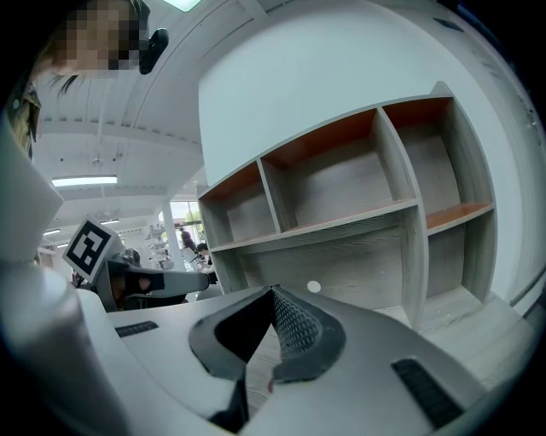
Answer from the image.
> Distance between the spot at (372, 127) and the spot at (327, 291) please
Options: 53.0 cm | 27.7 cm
53.0 cm
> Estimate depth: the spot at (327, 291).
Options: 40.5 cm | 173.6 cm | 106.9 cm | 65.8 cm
40.5 cm
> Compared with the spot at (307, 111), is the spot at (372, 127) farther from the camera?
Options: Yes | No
No
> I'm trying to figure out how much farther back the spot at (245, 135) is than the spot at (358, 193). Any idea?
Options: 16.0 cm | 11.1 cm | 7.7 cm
16.0 cm
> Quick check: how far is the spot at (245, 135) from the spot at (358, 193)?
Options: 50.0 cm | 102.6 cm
50.0 cm
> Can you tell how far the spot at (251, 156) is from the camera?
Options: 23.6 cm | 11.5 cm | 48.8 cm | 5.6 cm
48.8 cm
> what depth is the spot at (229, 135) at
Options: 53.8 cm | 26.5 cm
53.8 cm
